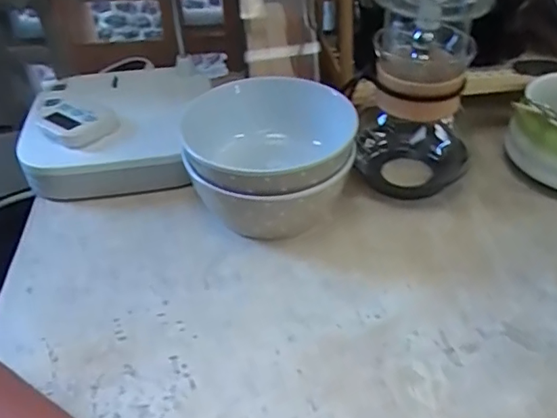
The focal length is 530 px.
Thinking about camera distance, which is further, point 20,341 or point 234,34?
point 234,34

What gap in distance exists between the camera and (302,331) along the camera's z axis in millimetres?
368

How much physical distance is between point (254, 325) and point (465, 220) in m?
0.207

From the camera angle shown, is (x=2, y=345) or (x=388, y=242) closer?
(x=2, y=345)

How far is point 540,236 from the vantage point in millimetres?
425

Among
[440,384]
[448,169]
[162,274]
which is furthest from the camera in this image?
[448,169]

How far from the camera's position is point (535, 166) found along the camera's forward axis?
456mm

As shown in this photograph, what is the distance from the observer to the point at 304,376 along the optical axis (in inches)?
13.54

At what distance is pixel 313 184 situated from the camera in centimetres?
38.9

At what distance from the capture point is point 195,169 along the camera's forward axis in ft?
1.326

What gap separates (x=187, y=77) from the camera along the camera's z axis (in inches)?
23.43

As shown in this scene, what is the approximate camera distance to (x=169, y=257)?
428 millimetres

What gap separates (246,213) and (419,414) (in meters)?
0.181

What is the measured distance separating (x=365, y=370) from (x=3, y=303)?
0.258 meters

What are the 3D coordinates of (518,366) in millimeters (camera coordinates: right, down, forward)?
(155, 101, 338)

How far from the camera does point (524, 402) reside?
31.9cm

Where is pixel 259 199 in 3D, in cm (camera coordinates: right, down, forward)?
(-1.3, -0.7, 38.6)

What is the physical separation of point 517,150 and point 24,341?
42.4 centimetres

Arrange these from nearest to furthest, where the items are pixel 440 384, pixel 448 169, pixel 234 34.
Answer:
pixel 440 384, pixel 448 169, pixel 234 34

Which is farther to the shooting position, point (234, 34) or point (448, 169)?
point (234, 34)

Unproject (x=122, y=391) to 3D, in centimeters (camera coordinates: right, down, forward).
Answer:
(-9.7, 11.3, 33.9)

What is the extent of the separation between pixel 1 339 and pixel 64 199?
0.500 ft

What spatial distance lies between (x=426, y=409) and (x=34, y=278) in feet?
0.966
